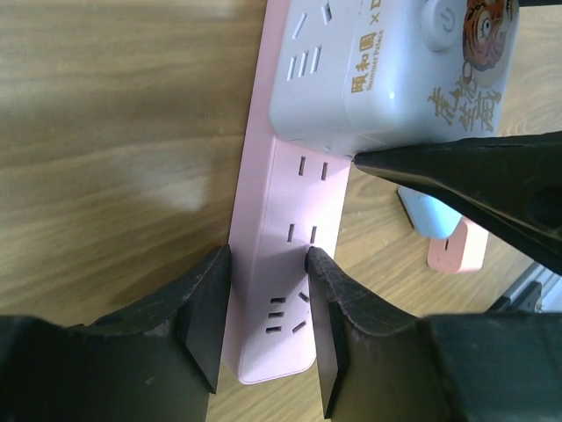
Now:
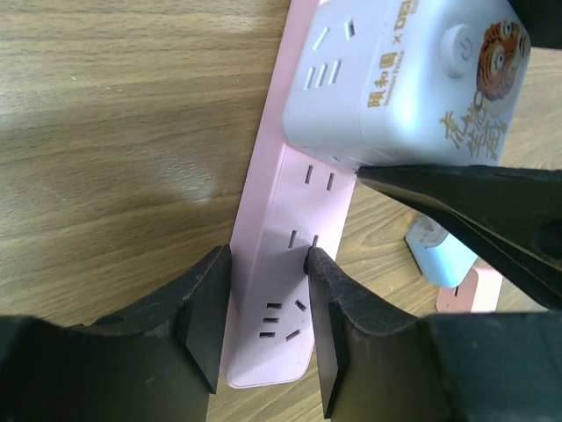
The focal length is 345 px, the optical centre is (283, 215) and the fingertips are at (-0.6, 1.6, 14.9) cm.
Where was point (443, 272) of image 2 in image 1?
[435, 222]
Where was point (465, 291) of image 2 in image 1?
[455, 245]
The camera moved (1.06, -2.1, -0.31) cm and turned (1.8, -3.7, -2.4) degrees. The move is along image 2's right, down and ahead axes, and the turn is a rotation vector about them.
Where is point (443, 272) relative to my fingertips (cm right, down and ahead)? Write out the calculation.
In image 1: (435, 222)
Lens distortion: small
Corrected for the turn = (435, 222) rotated by (-1.8, 3.7, 2.4) degrees = (462, 240)
Disparity in y = 240 − 272 = -32 px
Pixels from centre = 240 − 215 = 25 px
Depth = (focal length × move down − pixels from centre × move ahead) / disparity = (345 × (-2.1) − 25 × (-0.31)) / (-32) = (-724.5 − (-7.75)) / (-32) = -716.75 / (-32) = 22.4 cm
Right of the camera = (x − centre x) × depth / focal length = (443 − 283) × 22.4 / 345 = 10.4 cm
Down from the camera = (y − centre y) × depth / focal length = (272 − 215) × 22.4 / 345 = 3.7 cm
From the fingertips = (right, down, depth) − fingertips = (10.4, 3.7, 22.4) − (-0.6, 1.6, 14.9) = (11.0, 2.1, 7.5) cm
Between the fingers? no
